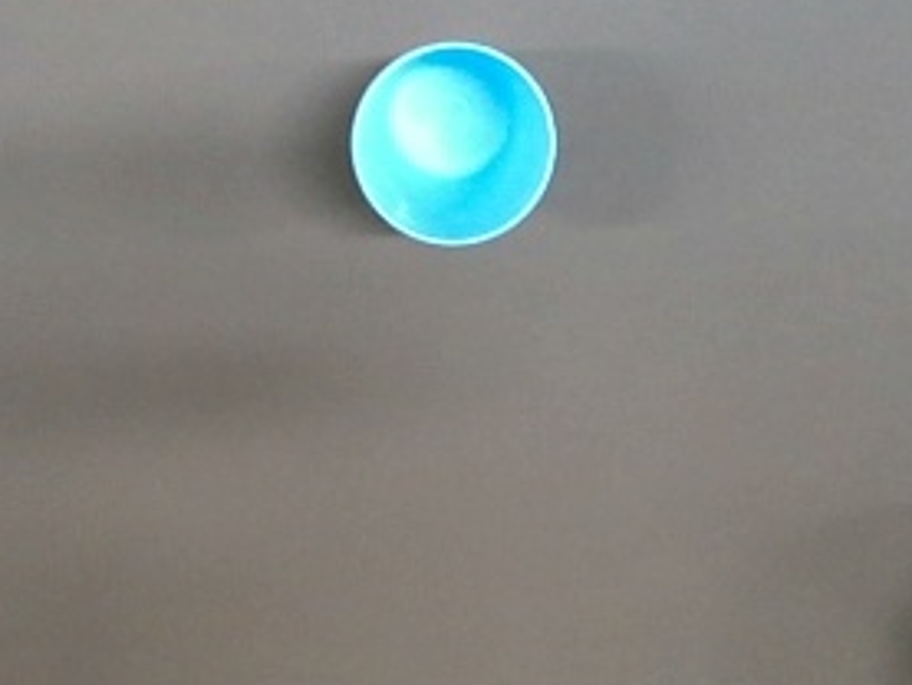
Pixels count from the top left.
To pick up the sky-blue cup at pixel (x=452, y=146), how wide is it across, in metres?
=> About 0.082 m, judging by the image.
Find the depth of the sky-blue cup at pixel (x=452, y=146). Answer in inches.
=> I'd say 21.2 in.
